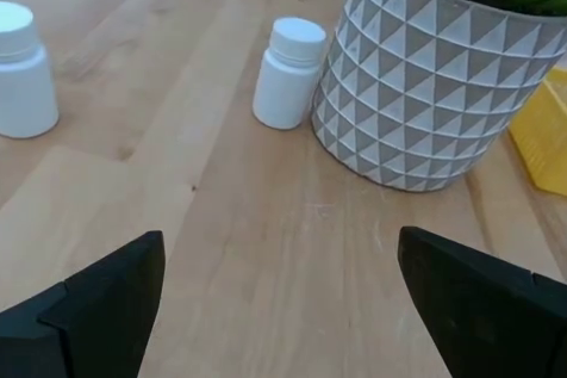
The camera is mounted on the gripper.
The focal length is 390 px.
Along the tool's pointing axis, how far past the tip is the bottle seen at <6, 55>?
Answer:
Approximately 0.114 m
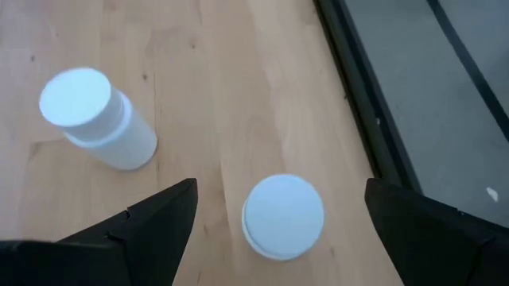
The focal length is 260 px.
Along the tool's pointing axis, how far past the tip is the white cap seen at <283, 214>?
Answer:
Approximately 0.011 m
